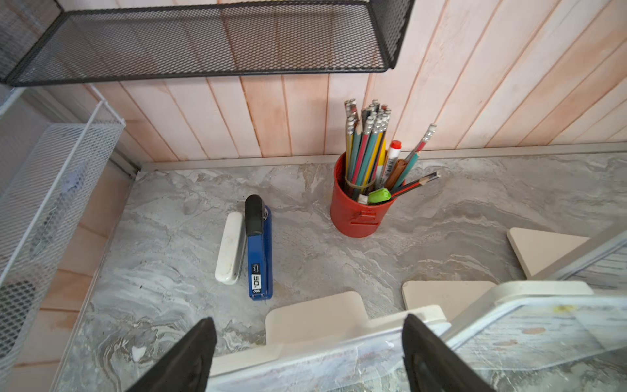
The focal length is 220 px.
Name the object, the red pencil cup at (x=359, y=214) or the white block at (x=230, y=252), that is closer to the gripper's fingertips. red pencil cup
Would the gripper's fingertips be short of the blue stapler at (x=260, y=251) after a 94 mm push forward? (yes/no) yes
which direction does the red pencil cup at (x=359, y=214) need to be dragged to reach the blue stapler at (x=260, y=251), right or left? left
